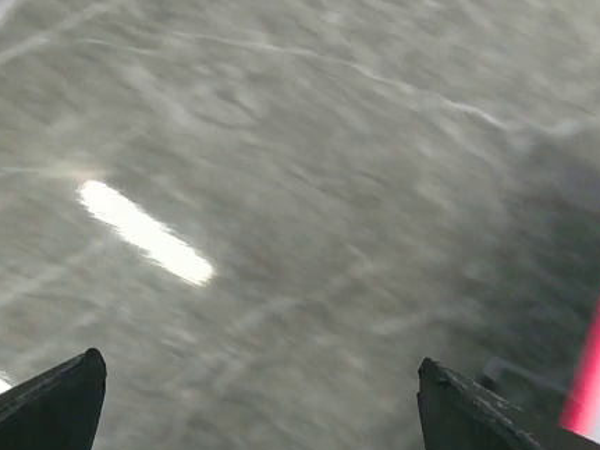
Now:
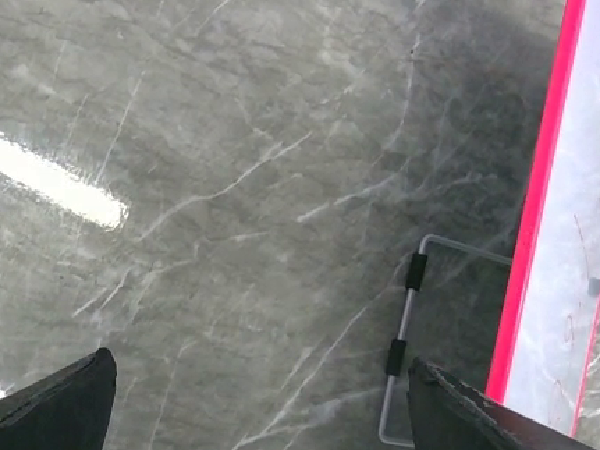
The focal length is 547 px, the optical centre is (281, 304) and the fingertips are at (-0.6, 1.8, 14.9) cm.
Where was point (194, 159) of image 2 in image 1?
[292, 266]
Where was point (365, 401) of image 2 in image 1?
out of view
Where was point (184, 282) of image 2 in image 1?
[265, 373]
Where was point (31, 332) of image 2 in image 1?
[129, 398]
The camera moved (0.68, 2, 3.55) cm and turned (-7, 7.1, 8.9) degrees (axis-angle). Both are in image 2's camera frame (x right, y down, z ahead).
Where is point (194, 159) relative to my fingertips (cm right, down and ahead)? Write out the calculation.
Match in image 1: (292, 266)
Lens distortion: small
Corrected for the turn = (292, 266) rotated by (7, -7.1, -8.9) degrees = (212, 202)
Disparity in y = 202 - 159 = 43 px
Pixels from centre = 202 - 304 = -102 px
Depth = (focal length * move down - pixels from centre * move ahead) / disparity = (547 * 2 - (-102) * 3.55) / 43 = (1094 - (-362.1)) / 43 = 1456.1 / 43 = 33.9 cm
Right of the camera = (x - centre x) * depth / focal length = (194 - 281) * 33.9 / 547 = -5.4 cm
Down from the camera = (y - centre y) * depth / focal length = (159 - 304) * 33.9 / 547 = -9.0 cm
Offset = (right, down, depth) - fingertips = (-5.4, -9.0, 33.9) - (-0.6, 1.8, 14.9) = (-4.8, -10.8, 19.0) cm
Between the fingers? no
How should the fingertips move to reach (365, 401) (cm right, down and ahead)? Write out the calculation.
Match in image 1: out of view, so can't triangulate
Depth by eye ~ 38.8 cm
Right of the camera = (x - centre x) * depth / focal length = (365 - 281) * 38.8 / 547 = 6.0 cm
Down from the camera = (y - centre y) * depth / focal length = (401 - 304) * 38.8 / 547 = 6.9 cm
Offset = (right, down, depth) - fingertips = (6.0, 6.9, 38.8) - (-0.6, 1.8, 14.9) = (6.6, 5.1, 23.9) cm
Between the fingers? no
